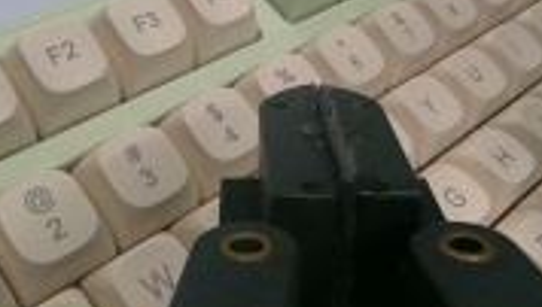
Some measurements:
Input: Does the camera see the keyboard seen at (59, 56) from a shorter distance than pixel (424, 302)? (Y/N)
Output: N
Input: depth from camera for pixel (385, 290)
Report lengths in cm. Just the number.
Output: 7.8
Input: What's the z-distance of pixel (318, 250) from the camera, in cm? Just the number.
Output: 7.7
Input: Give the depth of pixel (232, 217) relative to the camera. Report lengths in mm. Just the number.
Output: 86
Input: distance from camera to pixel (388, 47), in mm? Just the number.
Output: 156
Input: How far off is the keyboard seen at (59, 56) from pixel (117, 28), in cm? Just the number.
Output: 1.3
